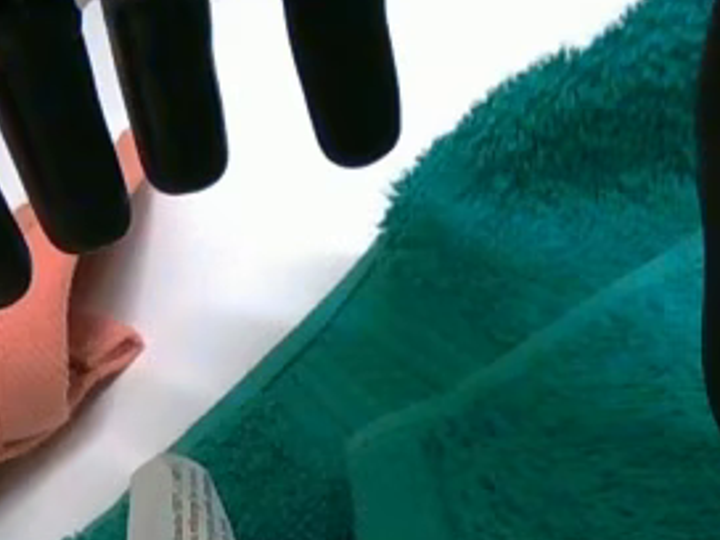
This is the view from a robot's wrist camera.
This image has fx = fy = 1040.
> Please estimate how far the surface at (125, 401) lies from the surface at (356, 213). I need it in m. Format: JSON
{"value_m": 0.069}
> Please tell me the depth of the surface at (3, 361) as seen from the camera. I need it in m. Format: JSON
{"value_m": 0.218}
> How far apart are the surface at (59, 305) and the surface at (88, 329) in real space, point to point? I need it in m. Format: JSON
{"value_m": 0.033}
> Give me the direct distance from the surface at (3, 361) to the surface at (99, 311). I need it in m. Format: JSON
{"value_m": 0.060}
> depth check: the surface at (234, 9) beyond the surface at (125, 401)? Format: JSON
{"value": true}
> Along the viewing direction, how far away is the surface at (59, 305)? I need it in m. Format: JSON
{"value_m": 0.225}
